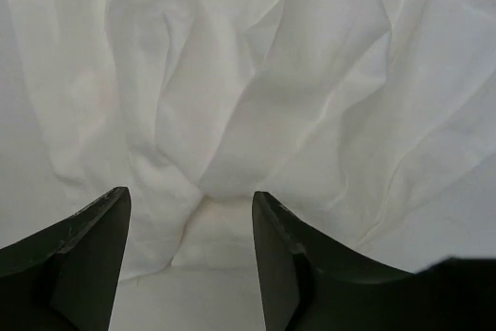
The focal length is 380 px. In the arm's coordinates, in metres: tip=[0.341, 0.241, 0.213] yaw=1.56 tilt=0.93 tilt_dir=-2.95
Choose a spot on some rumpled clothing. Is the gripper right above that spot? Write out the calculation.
Rumpled clothing: at (224, 68)
Going straight down, the gripper lands at: (255, 181)
Offset right in the picture ≈ -0.028 m
Offset up in the picture ≈ 0.103 m
Picture right, in the arm's axes = (cos(yaw), sin(yaw)) = (cos(1.56), sin(1.56)) = (0.011, 1.000)
Picture up, in the arm's axes = (-sin(yaw), cos(yaw)) = (-1.000, 0.011)
Move = offset right × picture right + offset up × picture up = -0.028 × (0.011, 1.000) + 0.103 × (-1.000, 0.011) = (-0.103, -0.027) m
New position = tip + move = (0.341, 0.241) + (-0.103, -0.027) = (0.238, 0.214) m
Length of the move = √((-0.103)² + (-0.027)²) = 0.106 m
Lined up (within 0.02 m)? 0.106 ≥ 0.02, so no
